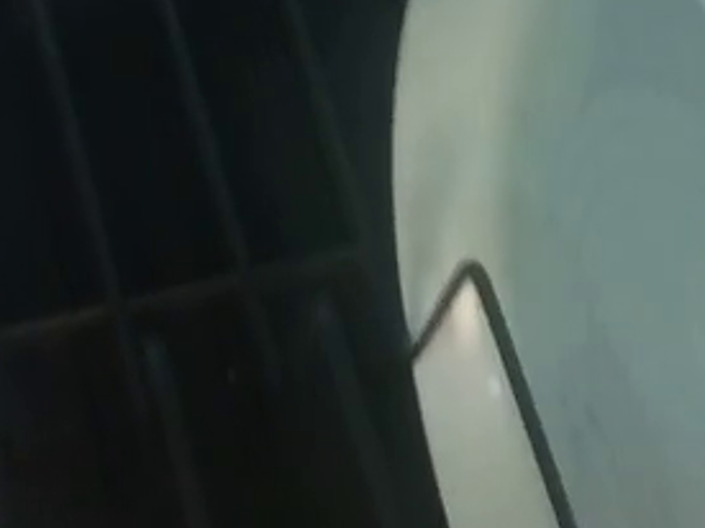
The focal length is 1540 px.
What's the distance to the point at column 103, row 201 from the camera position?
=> ~38 cm
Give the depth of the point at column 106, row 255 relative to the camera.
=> ~37 cm
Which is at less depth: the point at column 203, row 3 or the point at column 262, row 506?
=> the point at column 262, row 506
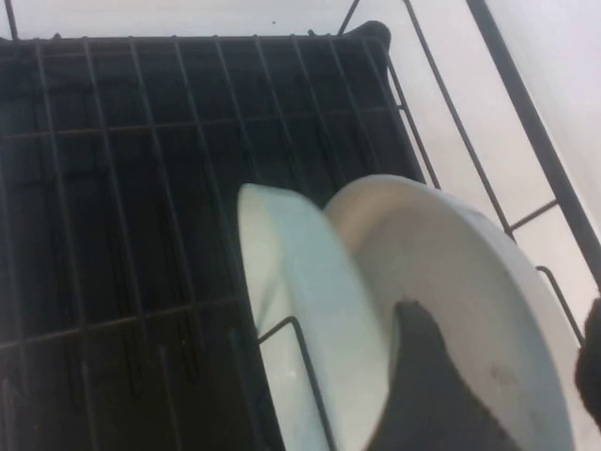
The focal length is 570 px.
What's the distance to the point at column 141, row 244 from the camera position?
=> ~35 cm
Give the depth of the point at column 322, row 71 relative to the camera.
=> ~47 cm
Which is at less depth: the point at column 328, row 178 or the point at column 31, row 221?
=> the point at column 31, row 221
